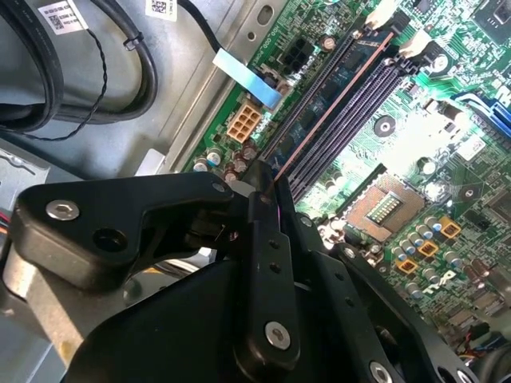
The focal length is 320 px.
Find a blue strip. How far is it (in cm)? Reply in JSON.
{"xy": [242, 75], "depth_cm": 14.3}
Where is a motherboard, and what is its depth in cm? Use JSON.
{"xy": [386, 133], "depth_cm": 17.4}
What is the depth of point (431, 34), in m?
0.15
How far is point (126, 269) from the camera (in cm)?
6.7
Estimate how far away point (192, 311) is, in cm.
6.8
